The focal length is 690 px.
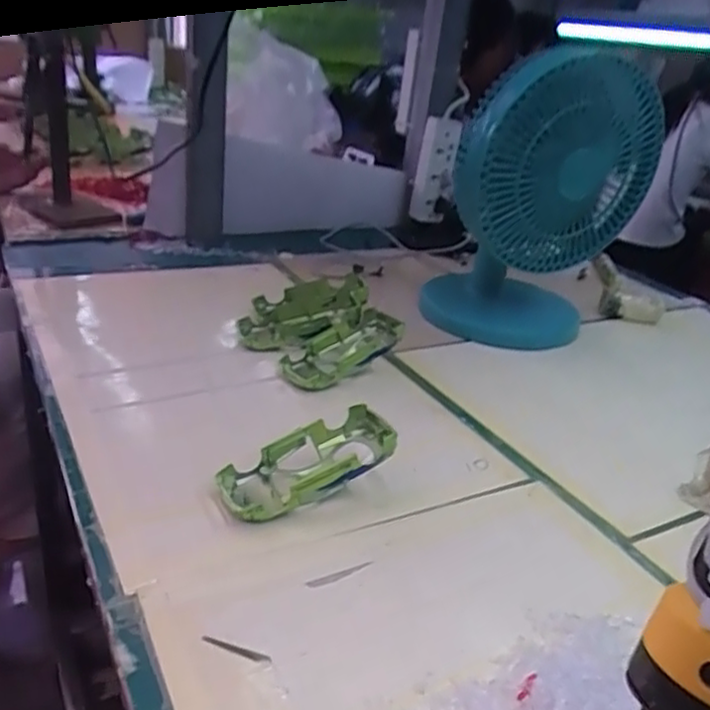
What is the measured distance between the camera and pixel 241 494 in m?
0.497

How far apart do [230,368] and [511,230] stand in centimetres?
32.7

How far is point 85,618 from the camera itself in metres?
1.285

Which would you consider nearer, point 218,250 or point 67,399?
point 67,399

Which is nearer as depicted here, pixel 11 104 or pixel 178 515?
pixel 178 515

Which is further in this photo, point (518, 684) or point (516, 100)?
point (516, 100)

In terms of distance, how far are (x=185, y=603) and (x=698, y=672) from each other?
329mm

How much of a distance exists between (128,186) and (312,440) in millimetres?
719

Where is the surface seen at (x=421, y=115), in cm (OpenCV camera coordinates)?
(11.2, -40.2, 115.5)

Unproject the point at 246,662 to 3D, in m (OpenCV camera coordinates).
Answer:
(-0.058, 0.166, 0.371)

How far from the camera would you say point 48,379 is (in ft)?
1.958

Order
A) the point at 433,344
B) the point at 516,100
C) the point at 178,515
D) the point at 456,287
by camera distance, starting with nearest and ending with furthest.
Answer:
the point at 178,515 → the point at 516,100 → the point at 433,344 → the point at 456,287

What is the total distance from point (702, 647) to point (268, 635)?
0.979 ft

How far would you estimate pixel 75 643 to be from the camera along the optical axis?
1.290 m

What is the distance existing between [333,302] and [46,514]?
65.0 centimetres

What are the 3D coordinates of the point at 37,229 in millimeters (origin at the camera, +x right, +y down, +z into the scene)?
(-427, -168, 925)

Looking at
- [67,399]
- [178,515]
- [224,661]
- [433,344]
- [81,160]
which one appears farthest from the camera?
[81,160]

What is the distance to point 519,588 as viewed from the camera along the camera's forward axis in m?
0.447

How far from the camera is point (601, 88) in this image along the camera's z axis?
688mm

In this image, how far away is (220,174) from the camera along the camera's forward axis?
104.9cm

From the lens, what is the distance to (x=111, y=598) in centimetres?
39.8

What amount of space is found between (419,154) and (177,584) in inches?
34.65

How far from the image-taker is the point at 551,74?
2.180 feet
